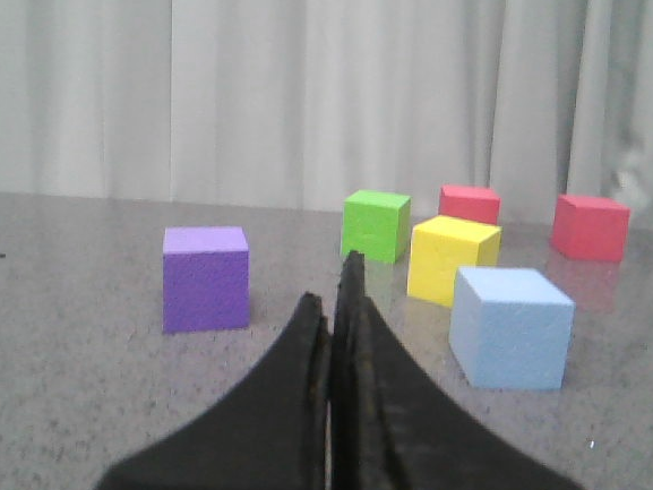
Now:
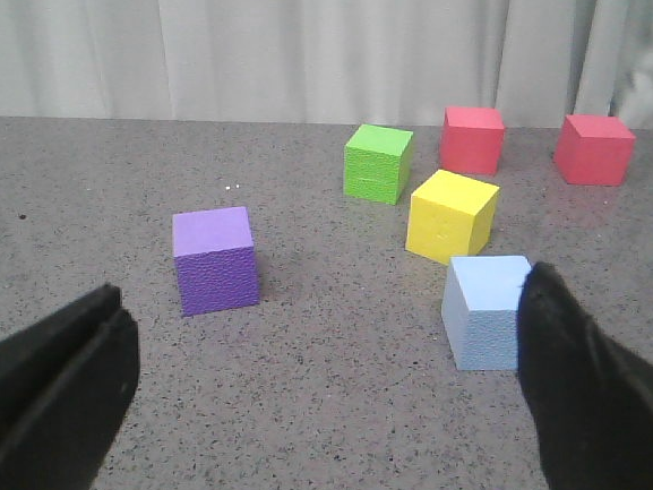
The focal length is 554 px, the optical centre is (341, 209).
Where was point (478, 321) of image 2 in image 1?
[492, 317]
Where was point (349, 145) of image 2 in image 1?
[347, 201]
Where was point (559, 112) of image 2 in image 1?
[551, 206]
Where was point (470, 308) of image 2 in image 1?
[482, 298]
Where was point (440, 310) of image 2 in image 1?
[448, 339]
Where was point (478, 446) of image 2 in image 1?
hidden
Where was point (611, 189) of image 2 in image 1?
[612, 264]
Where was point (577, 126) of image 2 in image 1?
[571, 200]
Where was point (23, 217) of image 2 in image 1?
[2, 256]
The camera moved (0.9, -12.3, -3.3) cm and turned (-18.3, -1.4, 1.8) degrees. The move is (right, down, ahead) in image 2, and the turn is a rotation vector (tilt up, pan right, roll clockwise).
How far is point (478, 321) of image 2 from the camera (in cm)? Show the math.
Match in image 1: (492, 317)
Lens distortion: small
Without the rotation = (492, 317) rotated by (18.3, 1.4, -1.8) degrees = (506, 133)
Disparity in y = 133 - 321 = -188 px
Pixels from centre = 133 - 209 = -76 px
Depth = (focal length × move down - pixels from centre × move ahead) / disparity = (554 × (-12.3) - (-76) × (-3.3)) / (-188) = (-6814.2 - 250.8) / (-188) = -7065 / (-188) = 37.6 cm
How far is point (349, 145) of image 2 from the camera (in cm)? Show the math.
Match in image 1: (347, 201)
Lens distortion: small
Without the rotation = (347, 201) rotated by (18.3, 1.4, -1.8) degrees = (358, 16)
Disparity in y = 16 - 145 = -129 px
Pixels from centre = 16 - 209 = -193 px
Depth = (focal length × move down - pixels from centre × move ahead) / disparity = (554 × (-12.3) - (-193) × (-3.3)) / (-129) = (-6814.2 - 636.9) / (-129) = -7451.1 / (-129) = 57.8 cm
